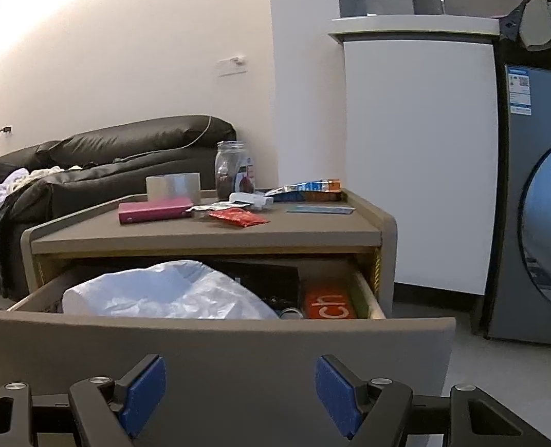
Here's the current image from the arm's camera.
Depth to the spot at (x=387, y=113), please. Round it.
Roughly 106 cm.
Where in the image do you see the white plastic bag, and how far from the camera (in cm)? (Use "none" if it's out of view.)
(x=162, y=293), 31 cm
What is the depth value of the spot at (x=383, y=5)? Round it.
I'd estimate 129 cm.
